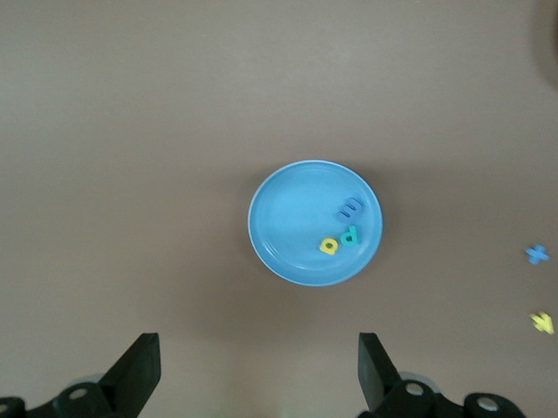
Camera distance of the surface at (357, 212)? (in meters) 0.501 meters
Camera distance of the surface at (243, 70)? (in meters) 0.471 meters
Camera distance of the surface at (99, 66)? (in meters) 0.488 meters
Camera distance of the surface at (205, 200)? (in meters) 0.531 meters
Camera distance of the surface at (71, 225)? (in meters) 0.568 meters
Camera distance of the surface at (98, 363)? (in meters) 0.648 meters
